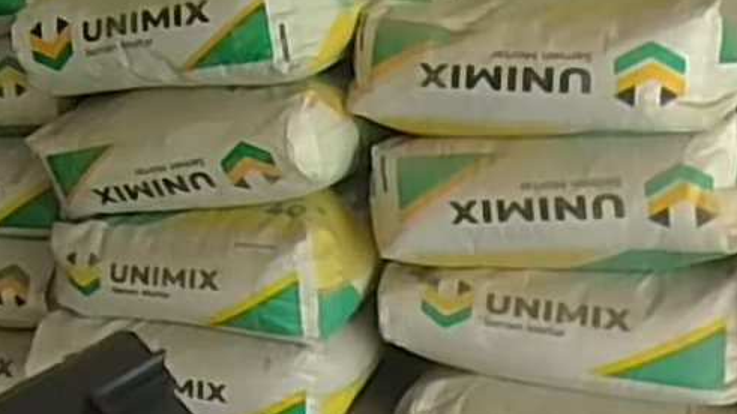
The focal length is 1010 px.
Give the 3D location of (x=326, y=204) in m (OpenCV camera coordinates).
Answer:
(-0.045, -0.003, 1.077)

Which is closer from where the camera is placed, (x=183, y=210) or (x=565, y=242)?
(x=565, y=242)

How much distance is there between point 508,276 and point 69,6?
0.527 m

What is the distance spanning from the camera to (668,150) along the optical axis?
3.044 feet

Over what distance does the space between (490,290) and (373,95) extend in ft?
0.732

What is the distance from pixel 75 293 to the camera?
3.589 ft

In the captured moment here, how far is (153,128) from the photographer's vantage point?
1028 mm

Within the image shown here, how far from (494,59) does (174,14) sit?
310 mm

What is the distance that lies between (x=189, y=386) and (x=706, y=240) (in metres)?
0.509

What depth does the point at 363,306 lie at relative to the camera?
1103 millimetres

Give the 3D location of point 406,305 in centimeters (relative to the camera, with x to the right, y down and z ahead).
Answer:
(3.6, 9.9, 104.7)

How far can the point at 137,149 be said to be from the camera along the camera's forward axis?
3.388ft

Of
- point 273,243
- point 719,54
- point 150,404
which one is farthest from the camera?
point 273,243

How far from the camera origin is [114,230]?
1.096 meters

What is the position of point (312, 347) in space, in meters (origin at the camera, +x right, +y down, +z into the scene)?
(-0.057, 0.141, 1.035)

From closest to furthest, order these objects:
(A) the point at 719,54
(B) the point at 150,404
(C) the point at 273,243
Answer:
(B) the point at 150,404 → (A) the point at 719,54 → (C) the point at 273,243

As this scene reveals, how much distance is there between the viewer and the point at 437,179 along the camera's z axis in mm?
1008

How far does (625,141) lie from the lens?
93.8 cm

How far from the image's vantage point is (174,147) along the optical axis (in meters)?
1.007

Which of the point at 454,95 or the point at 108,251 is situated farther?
the point at 108,251

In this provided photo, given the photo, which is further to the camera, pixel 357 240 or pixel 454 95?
pixel 357 240

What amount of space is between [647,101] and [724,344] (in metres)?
0.232

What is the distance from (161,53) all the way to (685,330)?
557 mm
